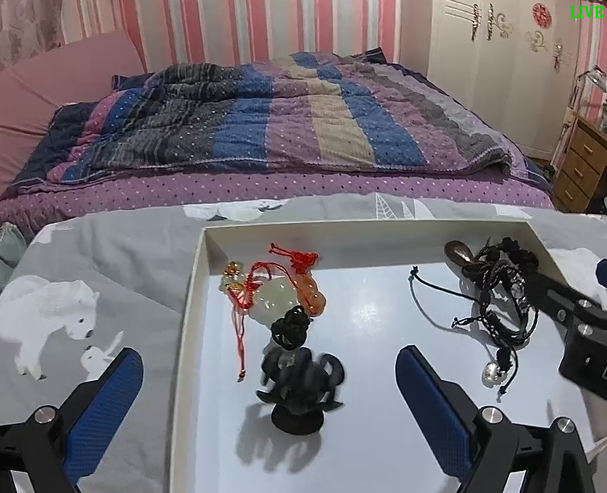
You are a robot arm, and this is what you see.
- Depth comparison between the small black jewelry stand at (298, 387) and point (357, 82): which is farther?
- Point (357, 82)
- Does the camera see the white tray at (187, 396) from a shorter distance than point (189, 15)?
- Yes
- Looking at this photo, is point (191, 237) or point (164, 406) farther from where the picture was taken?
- Point (191, 237)
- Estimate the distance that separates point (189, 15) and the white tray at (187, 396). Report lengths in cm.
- Approximately 273.5 centimetres
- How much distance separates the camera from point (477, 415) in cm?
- Approximately 6.7 centimetres
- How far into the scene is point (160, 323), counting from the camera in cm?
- Approximately 20.9 centimetres
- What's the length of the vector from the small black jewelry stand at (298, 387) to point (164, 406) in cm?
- Approximately 9.4 centimetres
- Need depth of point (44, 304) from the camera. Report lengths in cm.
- Approximately 20.8 centimetres
